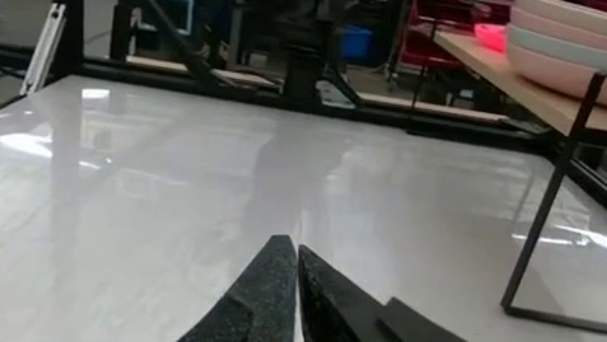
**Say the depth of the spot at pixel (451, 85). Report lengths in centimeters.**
It's roughly 288.3 cm from the lens.

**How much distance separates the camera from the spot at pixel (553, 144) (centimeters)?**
The spot at pixel (553, 144) sits about 74.6 cm away.

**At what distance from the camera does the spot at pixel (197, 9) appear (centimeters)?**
The spot at pixel (197, 9) sits about 259.6 cm away.

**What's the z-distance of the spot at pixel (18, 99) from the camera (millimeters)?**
Close to 586 mm.

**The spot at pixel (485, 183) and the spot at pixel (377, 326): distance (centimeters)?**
They're about 57.7 cm apart.

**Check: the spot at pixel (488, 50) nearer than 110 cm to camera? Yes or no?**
Yes

